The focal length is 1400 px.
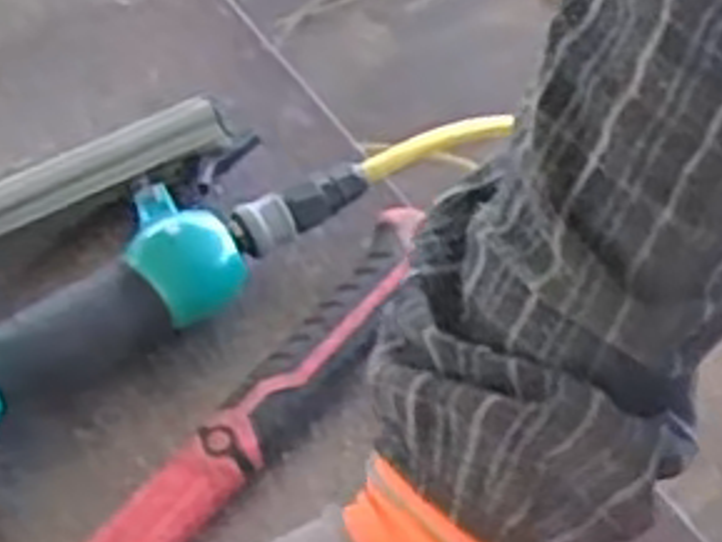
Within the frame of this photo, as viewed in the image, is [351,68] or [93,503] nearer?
[93,503]

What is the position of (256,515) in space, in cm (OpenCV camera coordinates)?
(-4.4, 10.2, 58.5)

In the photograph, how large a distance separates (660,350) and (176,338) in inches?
10.55

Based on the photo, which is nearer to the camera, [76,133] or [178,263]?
[178,263]

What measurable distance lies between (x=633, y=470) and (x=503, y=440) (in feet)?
0.132

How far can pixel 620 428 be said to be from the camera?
41.1 cm

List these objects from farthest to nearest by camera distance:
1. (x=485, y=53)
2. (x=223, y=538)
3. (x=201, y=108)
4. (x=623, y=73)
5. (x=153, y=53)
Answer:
(x=485, y=53) → (x=153, y=53) → (x=201, y=108) → (x=223, y=538) → (x=623, y=73)

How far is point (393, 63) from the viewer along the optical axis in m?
1.706

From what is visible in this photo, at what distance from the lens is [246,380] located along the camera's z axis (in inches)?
23.93

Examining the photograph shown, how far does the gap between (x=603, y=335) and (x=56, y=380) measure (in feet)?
0.927

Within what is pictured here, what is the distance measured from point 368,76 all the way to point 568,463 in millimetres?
1308

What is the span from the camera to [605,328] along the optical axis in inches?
16.20

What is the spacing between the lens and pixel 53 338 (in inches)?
23.77

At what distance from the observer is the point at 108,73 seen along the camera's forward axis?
758 mm

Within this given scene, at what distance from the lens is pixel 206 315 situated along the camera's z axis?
0.626 meters

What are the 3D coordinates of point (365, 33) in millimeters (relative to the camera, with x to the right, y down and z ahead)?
(7, -309, 1823)

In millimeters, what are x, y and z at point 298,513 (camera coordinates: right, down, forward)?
(-26, 102, 591)

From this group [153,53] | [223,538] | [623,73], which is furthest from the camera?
[153,53]

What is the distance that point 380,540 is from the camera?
1.463 ft

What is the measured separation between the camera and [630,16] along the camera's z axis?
0.394 metres

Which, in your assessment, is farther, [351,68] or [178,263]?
[351,68]

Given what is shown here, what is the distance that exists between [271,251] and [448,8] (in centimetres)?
116.3

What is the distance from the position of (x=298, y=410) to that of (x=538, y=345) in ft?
0.631
